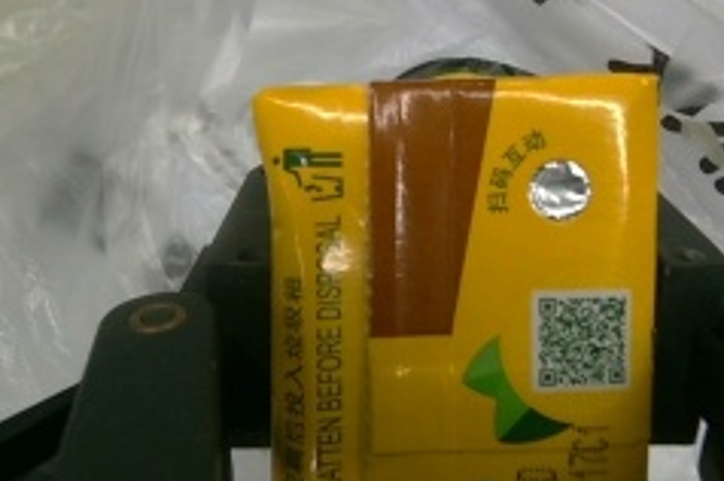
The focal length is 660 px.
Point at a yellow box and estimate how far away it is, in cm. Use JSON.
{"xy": [466, 190], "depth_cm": 7.3}
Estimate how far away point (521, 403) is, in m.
0.074
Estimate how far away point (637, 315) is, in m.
0.074
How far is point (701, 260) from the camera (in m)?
0.079
